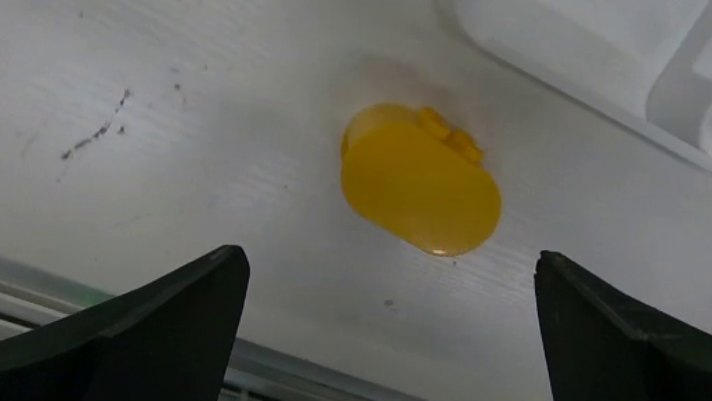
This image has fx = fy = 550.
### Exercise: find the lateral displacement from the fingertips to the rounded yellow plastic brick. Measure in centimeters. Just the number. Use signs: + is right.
+0.8

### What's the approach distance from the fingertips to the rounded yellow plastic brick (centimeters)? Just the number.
4.7

